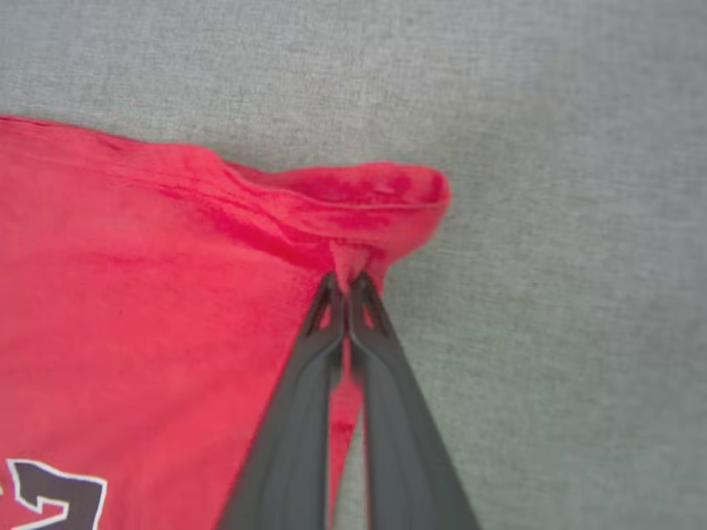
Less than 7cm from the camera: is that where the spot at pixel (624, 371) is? no
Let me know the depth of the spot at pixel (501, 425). 14.1cm
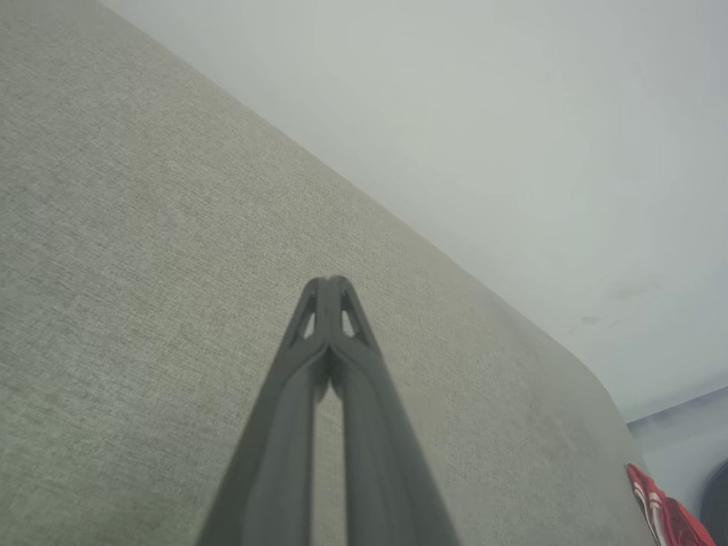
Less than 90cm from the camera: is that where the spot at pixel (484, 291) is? yes
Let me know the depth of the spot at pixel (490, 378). 36.4cm
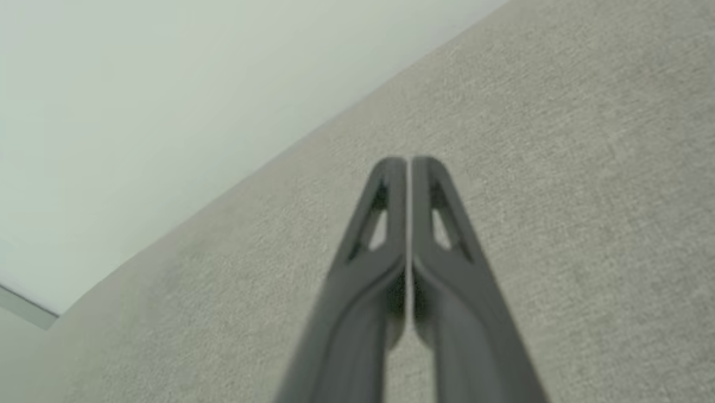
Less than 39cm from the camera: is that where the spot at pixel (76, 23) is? no
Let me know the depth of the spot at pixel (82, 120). 81.5cm
